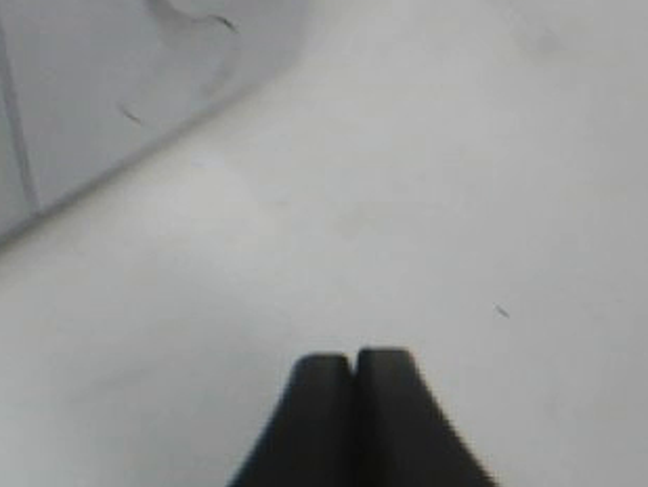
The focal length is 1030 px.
Is pixel (34,374) in front of pixel (531,150), as seen from the camera? Write 1 for yes and 0 for no.
1
I need the actual distance from pixel (34,374) to pixel (269,267), not the on-screen one. Give it in m. Reply in plain English.
The distance is about 0.071 metres.
Depth-wise, which is further back, pixel (55,28) or pixel (628,223)? Reply in plain English.
pixel (628,223)
What's the camera's distance to pixel (269,267)? Give it in m. Reply in plain English.
Roughly 0.308 metres.
Say the depth of pixel (428,305). Give it in m. Reply in plain English.
Estimated at 0.305 metres.
